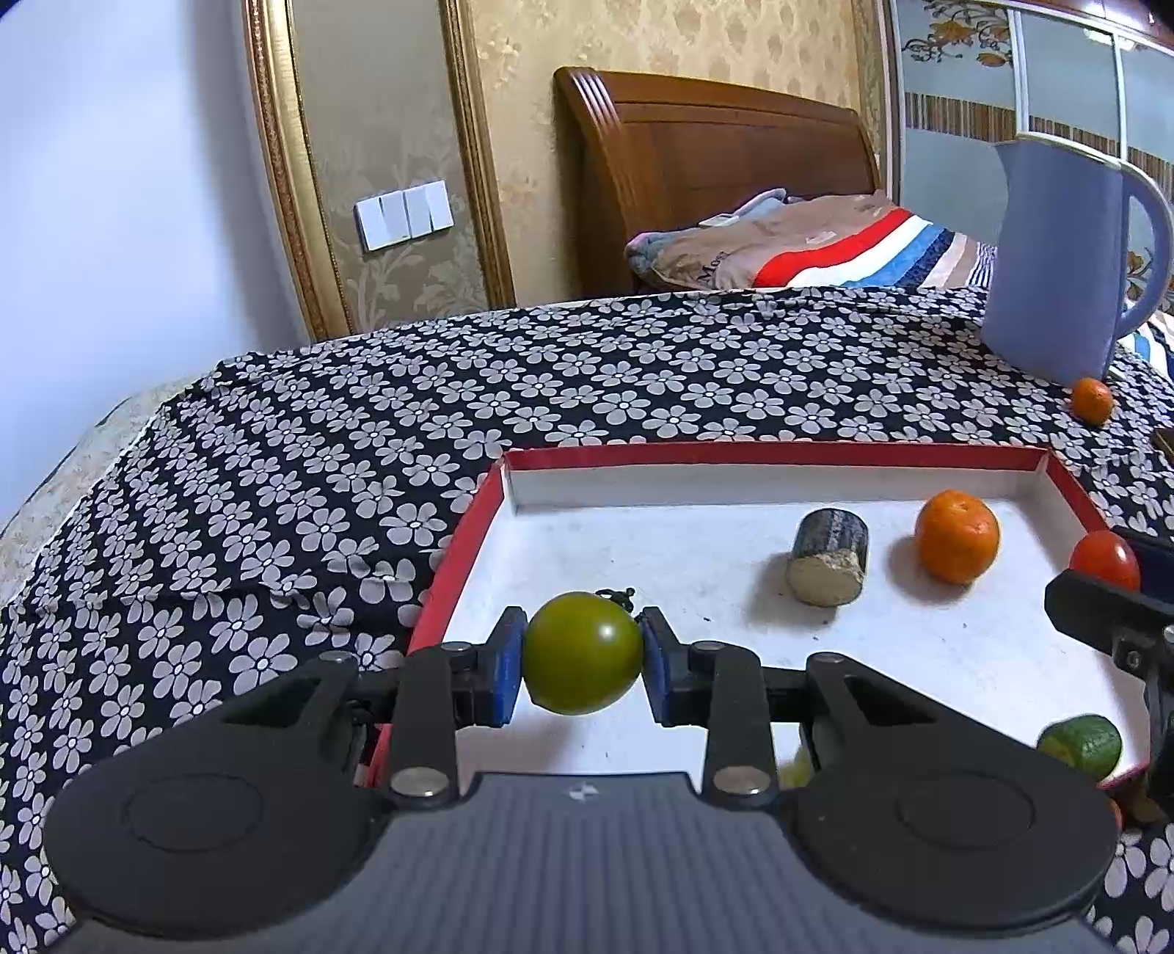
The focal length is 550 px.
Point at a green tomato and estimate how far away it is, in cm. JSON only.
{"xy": [580, 643], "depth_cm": 13.0}
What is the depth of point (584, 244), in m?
1.161
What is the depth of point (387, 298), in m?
0.881
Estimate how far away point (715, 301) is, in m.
0.528
